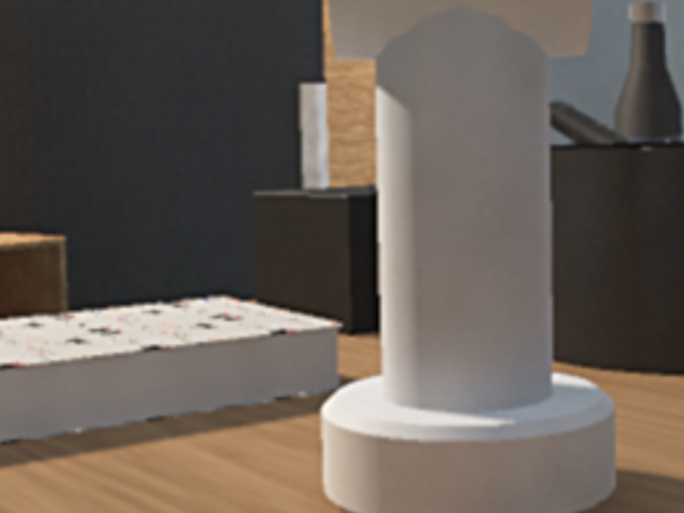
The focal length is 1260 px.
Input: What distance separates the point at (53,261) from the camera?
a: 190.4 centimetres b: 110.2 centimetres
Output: a
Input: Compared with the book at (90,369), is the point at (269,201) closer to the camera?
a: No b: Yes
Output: a
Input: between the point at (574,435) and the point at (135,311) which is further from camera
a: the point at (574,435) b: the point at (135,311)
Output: b
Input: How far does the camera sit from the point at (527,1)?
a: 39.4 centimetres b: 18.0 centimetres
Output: a
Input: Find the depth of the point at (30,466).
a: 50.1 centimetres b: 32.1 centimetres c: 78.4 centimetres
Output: a
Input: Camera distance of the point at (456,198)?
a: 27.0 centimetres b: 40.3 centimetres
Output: b
